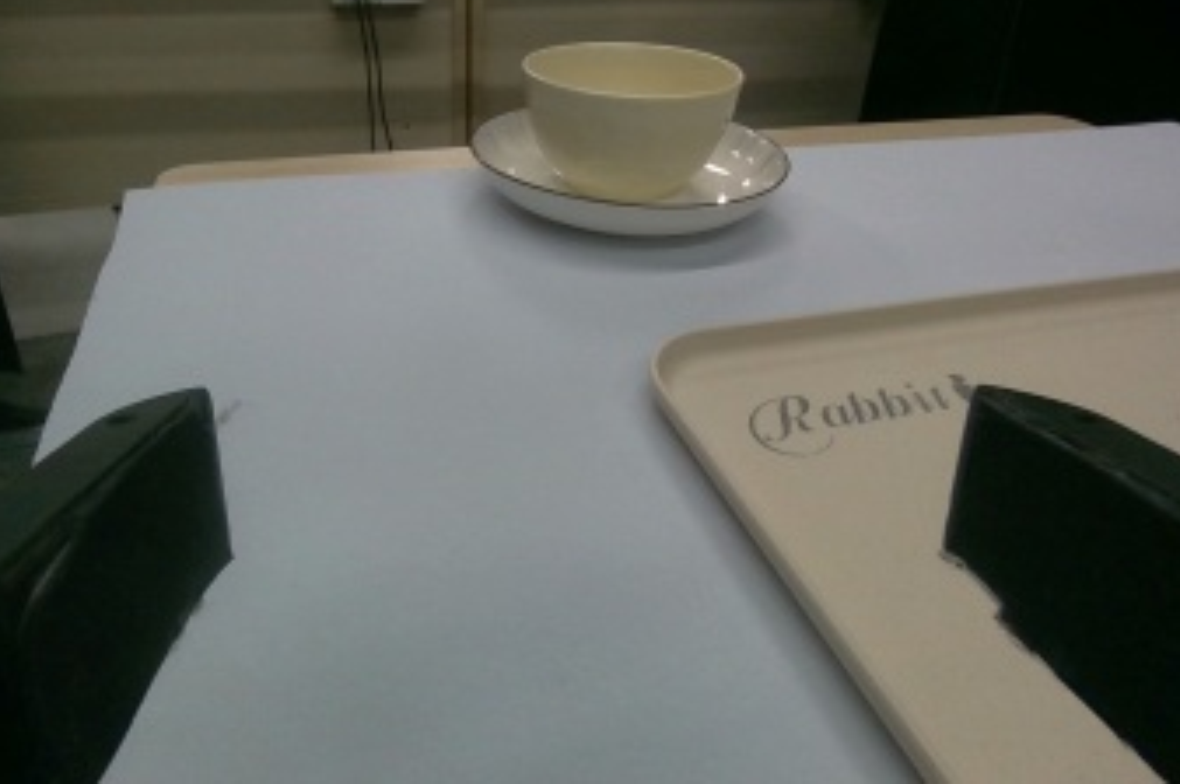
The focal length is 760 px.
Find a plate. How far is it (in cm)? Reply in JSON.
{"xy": [747, 166], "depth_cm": 43.8}
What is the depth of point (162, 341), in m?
0.30
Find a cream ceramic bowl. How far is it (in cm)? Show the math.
Pixel: (628, 99)
Opposite edges: (530, 122), (730, 122)
Size in the image = 730 - 530 = 200 px
True size ≈ 10.3 cm
Depth = focal length · true size / size in the image = 760 · 10.3 / 200 = 39.1 cm
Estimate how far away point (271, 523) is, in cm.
22.6
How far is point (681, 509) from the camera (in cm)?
23.9
